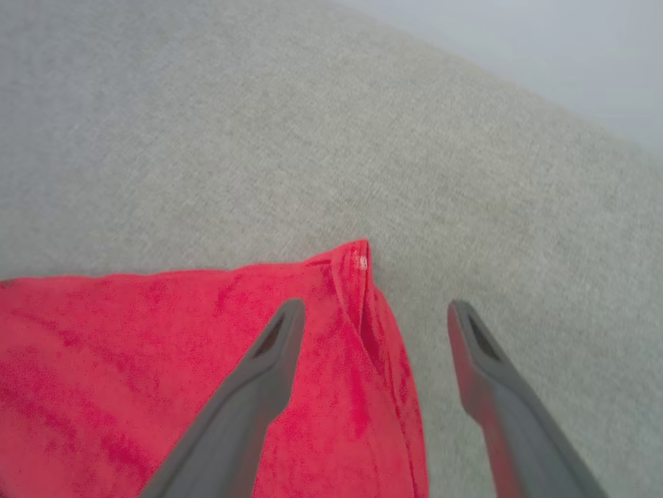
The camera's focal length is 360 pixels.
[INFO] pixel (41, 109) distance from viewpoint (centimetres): 27
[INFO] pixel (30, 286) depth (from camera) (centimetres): 23
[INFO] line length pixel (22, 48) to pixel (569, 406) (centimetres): 46
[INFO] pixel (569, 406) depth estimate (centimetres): 18
